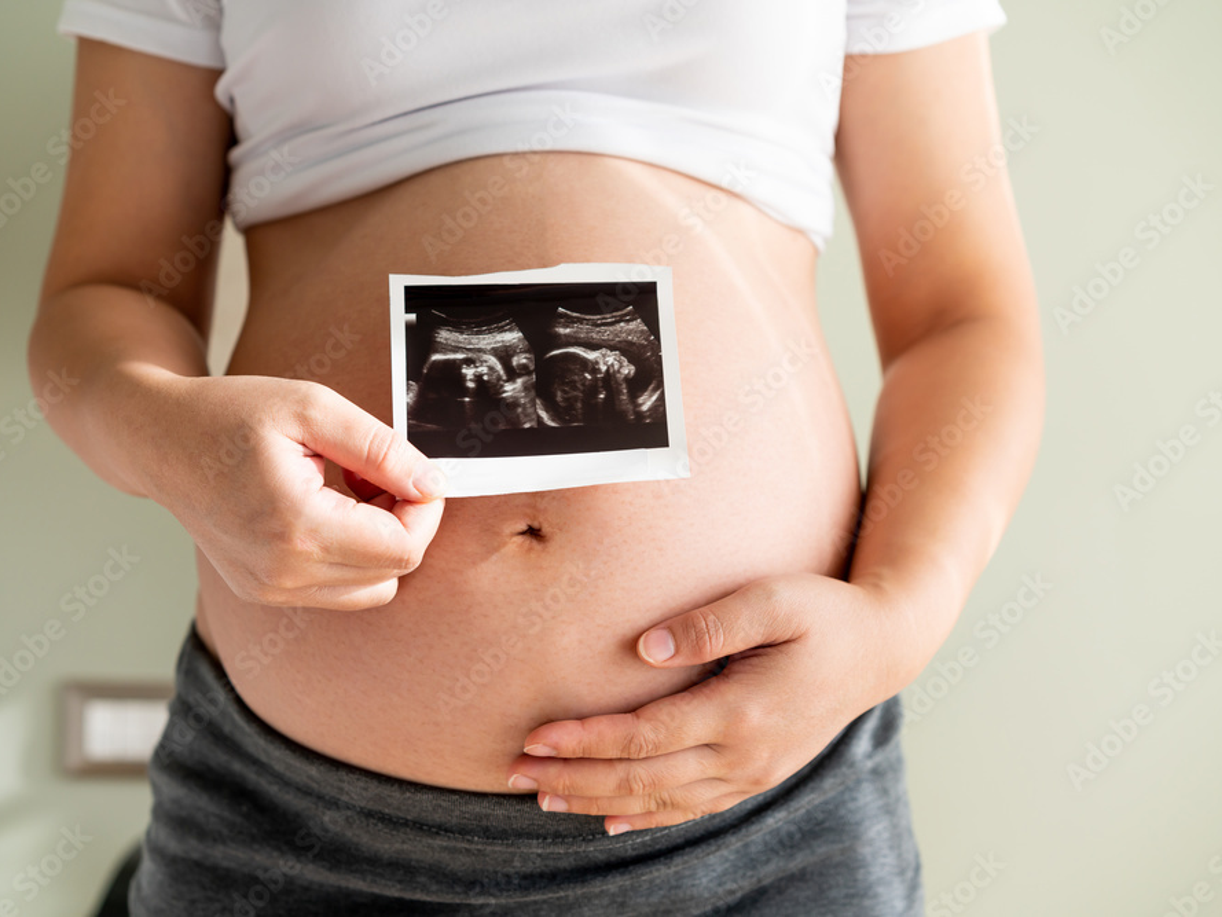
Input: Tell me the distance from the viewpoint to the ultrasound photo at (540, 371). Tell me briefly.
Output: 38 cm.
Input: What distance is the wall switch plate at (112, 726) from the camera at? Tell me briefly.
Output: Approximately 72 cm.
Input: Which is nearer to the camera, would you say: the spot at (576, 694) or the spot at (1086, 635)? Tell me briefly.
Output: It looks like the spot at (576, 694) is nearer.
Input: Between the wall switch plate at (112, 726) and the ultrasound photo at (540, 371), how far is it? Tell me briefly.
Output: It comes to 52 cm.
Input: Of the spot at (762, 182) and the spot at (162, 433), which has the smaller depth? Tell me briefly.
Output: Closer: the spot at (162, 433)
